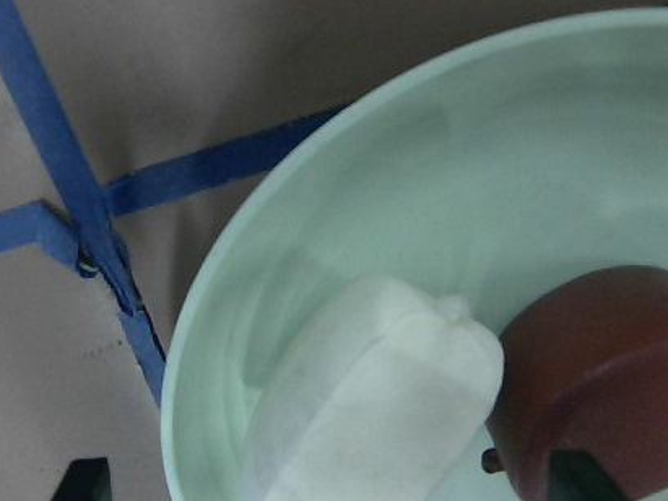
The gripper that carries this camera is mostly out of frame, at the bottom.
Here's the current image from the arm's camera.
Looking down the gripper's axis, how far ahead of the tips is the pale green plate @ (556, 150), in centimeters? About 2.2 centimeters.
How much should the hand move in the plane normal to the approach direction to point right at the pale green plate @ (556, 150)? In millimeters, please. Right by 54 millimeters / up by 69 millimeters.
